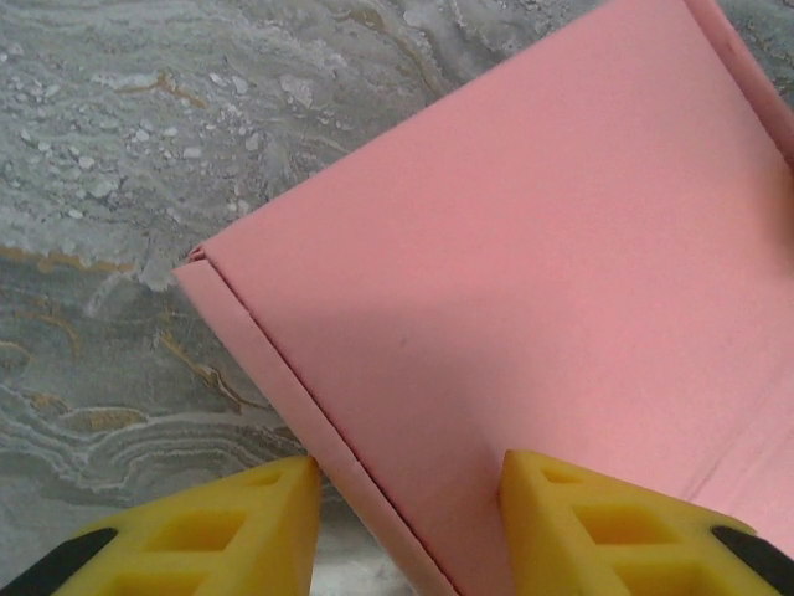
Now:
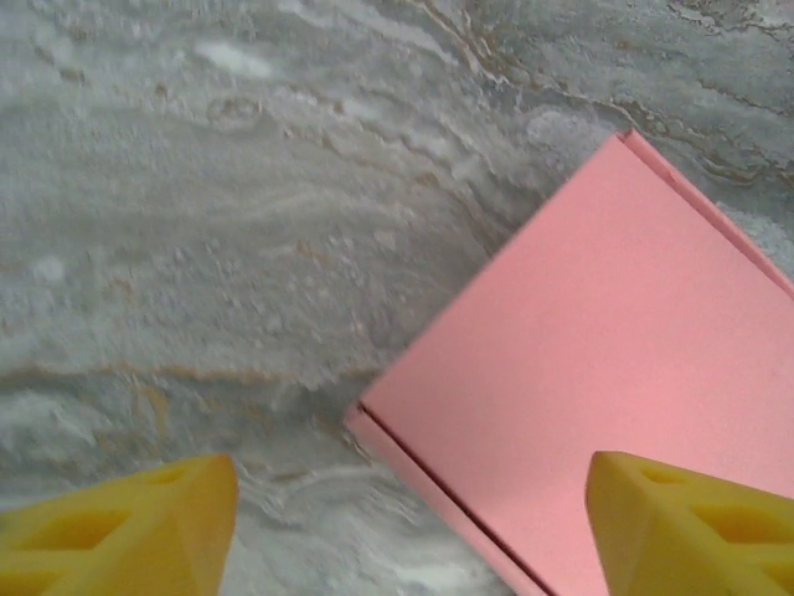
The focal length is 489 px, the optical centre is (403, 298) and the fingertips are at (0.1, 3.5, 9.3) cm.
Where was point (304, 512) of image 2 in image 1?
[124, 475]
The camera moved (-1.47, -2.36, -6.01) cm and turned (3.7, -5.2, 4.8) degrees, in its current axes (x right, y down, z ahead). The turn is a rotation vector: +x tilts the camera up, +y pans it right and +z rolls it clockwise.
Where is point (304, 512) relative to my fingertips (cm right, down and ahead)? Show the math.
Same point in image 1: (124, 475)
Lens distortion: small
Corrected for the turn = (124, 475) rotated by (-3.7, 5.2, -4.8) degrees = (190, 523)
Shift in x = 190 - 304 = -114 px
Pixels from centre = 190 - 403 = -213 px
Depth = (focal length × move right - pixels from centre × move ahead) / shift = (489 × (-1.47) - (-213) × (-6.01)) / (-114) = (-718.83 - 1280.13) / (-114) = -1998.96 / (-114) = 17.5 cm
Right of the camera = (x - centre x) × depth / focal length = (304 - 403) × 17.5 / 489 = -3.5 cm
Down from the camera = (y - centre y) × depth / focal length = (512 - 298) × 17.5 / 489 = 7.7 cm
From the fingertips = (right, down, depth) - fingertips = (-3.5, 7.7, 17.5) - (0.1, 3.5, 9.3) = (-3.6, 4.2, 8.2) cm
Would the fingertips close on that exact spot? no
